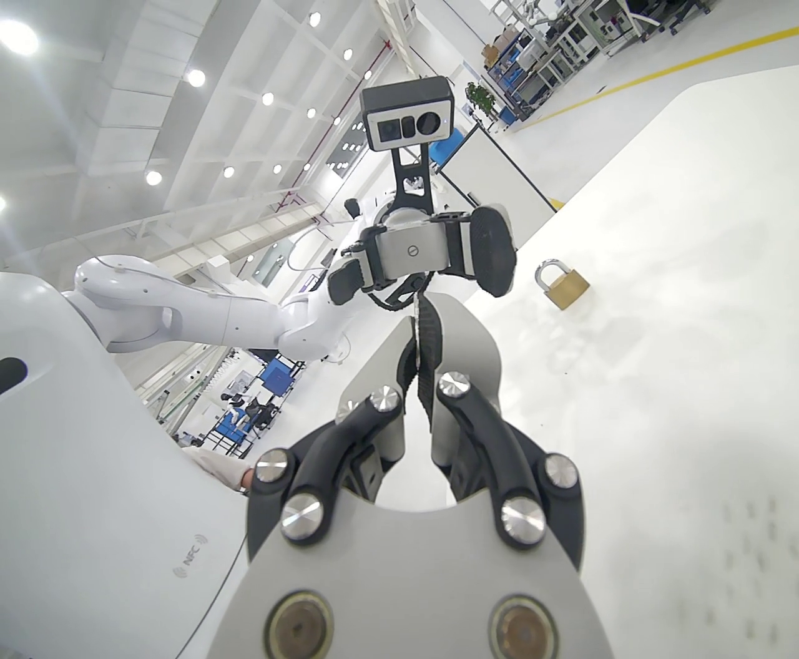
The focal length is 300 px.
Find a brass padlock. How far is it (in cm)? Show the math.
Position in the image: (570, 284)
Edges: (546, 295), (571, 269)
Apparent span = sqrt((571 - 546)**2 + (295 - 269)**2) = 36 px
True span ~ 4.1 cm
Distance from the camera = focal length * true span / apparent span = 300 * 4.1 / 36 = 34.2 cm
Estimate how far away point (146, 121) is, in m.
2.76
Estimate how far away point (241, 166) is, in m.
4.44
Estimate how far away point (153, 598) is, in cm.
21.4
